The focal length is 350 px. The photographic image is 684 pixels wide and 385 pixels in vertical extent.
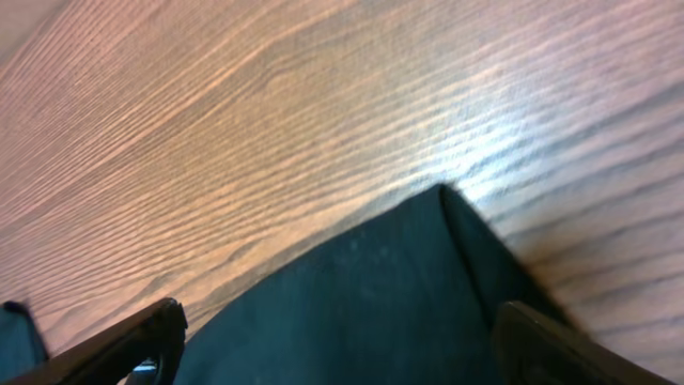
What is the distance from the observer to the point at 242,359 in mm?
186

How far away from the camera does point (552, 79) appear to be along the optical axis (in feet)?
0.439

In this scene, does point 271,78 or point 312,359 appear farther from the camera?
point 271,78

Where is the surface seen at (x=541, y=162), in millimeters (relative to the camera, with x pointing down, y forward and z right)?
(-11, 133, 78)

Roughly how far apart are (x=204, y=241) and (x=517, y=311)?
0.570 feet

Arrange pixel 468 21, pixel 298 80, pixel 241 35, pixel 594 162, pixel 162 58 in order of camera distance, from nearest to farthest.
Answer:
pixel 594 162 < pixel 468 21 < pixel 298 80 < pixel 241 35 < pixel 162 58

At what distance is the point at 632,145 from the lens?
122 millimetres

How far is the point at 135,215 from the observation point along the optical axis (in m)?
0.236

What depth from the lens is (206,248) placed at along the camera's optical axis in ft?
0.672

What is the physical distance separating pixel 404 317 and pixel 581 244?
0.244ft

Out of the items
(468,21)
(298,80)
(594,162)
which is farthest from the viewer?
(298,80)

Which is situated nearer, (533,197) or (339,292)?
(533,197)

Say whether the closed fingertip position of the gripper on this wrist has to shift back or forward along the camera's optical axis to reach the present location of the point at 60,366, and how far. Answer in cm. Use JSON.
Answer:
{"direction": "back", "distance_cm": 3.6}

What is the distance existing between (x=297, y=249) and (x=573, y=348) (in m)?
0.130

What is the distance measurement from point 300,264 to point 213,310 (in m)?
0.066

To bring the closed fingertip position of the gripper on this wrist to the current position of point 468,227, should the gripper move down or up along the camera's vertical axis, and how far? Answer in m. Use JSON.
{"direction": "up", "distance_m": 0.020}

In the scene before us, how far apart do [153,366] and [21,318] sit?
306 millimetres

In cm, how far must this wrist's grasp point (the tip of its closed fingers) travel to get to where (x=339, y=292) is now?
7.1

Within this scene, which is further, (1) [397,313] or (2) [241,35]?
(2) [241,35]

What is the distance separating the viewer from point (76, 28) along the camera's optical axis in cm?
28.7

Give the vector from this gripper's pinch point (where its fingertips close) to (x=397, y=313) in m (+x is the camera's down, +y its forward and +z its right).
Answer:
(0.019, 0.058, 0.026)

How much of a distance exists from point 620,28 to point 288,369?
7.98 inches

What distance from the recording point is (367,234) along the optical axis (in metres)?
0.162

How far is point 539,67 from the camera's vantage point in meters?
0.136

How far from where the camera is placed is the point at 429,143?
153 mm

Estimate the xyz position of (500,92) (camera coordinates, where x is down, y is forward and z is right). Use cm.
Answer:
(-4.1, 14.2, 6.6)

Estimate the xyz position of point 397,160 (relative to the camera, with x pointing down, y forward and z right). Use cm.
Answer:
(-1.4, 15.9, 2.7)
